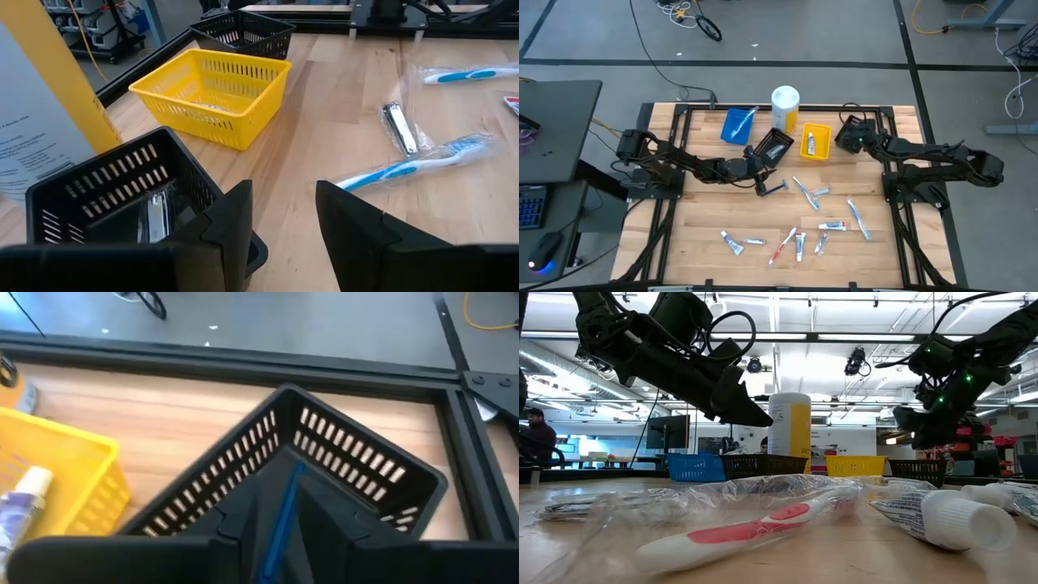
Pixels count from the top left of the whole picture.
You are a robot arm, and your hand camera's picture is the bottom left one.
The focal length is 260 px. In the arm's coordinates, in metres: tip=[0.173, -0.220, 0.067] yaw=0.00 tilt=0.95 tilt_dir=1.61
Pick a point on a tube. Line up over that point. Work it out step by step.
Tube: pixel (23, 498)
Spot straight below the gripper: (280, 529)
Error right in the image ≈ -0.175 m
Error up in the image ≈ 0.020 m
Image right, in the arm's axes = (cos(yaw), sin(yaw)) = (cos(0.00), sin(0.00)) = (1.000, 0.000)
Image up, in the arm's axes = (-sin(yaw), cos(yaw)) = (0.000, 1.000)
Move = error right × image right + error up × image up = -0.175 × (1.000, 0.000) + 0.020 × (0.000, 1.000) = (-0.175, 0.020) m
Goal = tip + move = (0.173, -0.220) + (-0.175, 0.020) = (-0.002, -0.200) m
Length of the move = √((-0.175)² + 0.020²) = 0.176 m
Lined up before the move (within 0.02 m)? 0.176 ≥ 0.02, so no
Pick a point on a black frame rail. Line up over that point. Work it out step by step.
Black frame rail: pixel (454, 381)
Spot straight below the gripper: (280, 529)
Error right in the image ≈ 0.156 m
Error up in the image ≈ 0.122 m
Image right, in the arm's axes = (cos(yaw), sin(yaw)) = (cos(0.00), sin(0.00)) = (1.000, 0.000)
Image up, in the arm's axes = (-sin(yaw), cos(yaw)) = (0.000, 1.000)
Move = error right × image right + error up × image up = 0.156 × (1.000, 0.000) + 0.122 × (0.000, 1.000) = (0.156, 0.122) m
Goal = tip + move = (0.173, -0.220) + (0.156, 0.122) = (0.329, -0.098) m
Length of the move = √(0.156² + 0.122²) = 0.198 m
Lined up before the move (within 0.02 m)? 0.198 ≥ 0.02, so no
